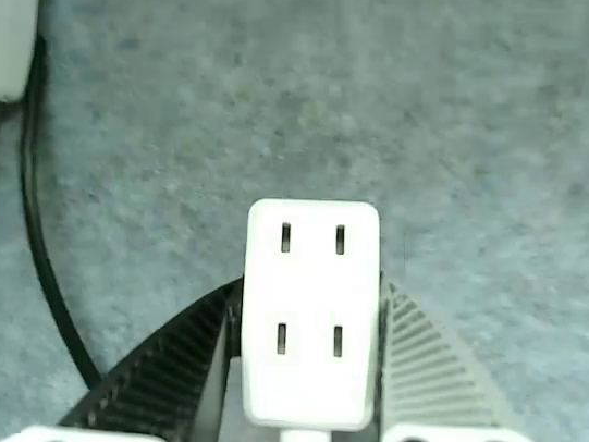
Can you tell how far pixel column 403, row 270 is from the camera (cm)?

14.4

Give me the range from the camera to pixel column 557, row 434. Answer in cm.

14.6

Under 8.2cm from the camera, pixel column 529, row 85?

no

